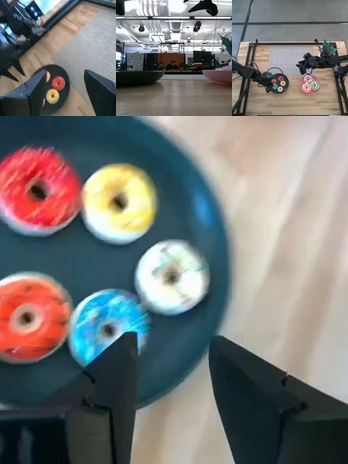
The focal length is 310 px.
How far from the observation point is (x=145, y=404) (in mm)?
207

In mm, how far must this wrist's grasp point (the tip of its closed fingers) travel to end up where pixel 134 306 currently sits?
105

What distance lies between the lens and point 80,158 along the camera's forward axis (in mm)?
216

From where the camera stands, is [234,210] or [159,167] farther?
[234,210]

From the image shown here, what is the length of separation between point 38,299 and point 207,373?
14.3 centimetres

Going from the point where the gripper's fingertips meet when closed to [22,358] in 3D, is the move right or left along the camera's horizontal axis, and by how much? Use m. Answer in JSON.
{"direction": "left", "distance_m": 0.091}

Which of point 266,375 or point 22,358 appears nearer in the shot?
point 266,375

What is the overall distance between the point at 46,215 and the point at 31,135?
0.055 metres

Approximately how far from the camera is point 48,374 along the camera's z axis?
18.6 centimetres

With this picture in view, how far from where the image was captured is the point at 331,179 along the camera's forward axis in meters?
0.342

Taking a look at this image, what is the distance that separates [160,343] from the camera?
0.740ft

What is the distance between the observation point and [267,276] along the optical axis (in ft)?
0.955

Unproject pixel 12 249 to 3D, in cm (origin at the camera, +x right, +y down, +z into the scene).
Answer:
(-10.4, -2.6, 19.3)

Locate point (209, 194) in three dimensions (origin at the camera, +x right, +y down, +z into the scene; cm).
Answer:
(2.6, -7.2, 23.9)

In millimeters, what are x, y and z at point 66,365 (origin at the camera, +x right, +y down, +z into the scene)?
(-68, 48, 192)

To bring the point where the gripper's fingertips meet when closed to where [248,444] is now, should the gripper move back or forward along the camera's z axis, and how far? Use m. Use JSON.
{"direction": "back", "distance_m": 0.033}

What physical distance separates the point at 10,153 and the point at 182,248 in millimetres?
130

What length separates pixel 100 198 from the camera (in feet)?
0.675

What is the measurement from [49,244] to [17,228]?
0.023 meters

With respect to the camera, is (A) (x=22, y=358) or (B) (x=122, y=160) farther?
(B) (x=122, y=160)

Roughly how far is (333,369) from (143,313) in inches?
8.40

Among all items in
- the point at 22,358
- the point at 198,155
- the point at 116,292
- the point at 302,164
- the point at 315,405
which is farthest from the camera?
the point at 302,164

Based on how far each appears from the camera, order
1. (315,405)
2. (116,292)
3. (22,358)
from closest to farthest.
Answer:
1. (315,405)
2. (22,358)
3. (116,292)

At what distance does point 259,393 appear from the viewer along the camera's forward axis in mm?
70

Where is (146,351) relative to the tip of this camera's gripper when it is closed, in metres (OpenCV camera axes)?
(-0.021, 0.023, 0.110)

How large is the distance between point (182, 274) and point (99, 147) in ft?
0.352

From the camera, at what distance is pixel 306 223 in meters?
0.320
